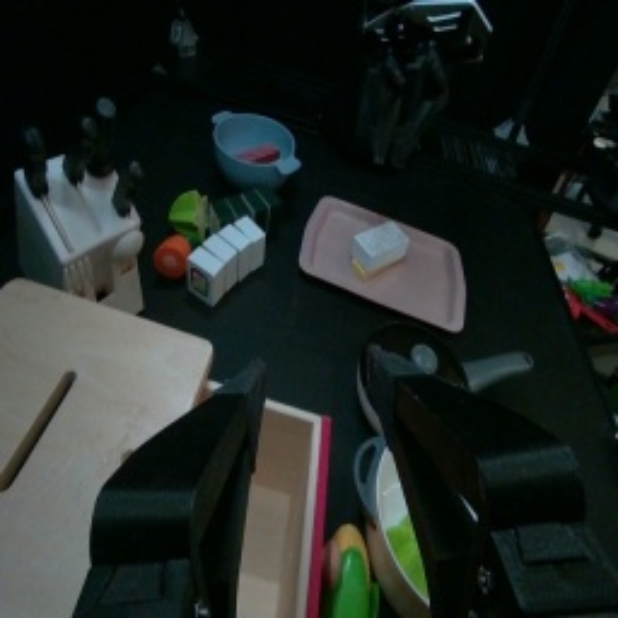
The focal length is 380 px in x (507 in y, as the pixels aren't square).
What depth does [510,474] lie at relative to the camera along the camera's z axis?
0.072m

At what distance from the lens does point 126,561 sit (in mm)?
69

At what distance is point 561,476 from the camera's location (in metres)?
0.072

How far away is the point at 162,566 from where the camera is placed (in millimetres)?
69

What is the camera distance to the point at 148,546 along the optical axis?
6.8 centimetres
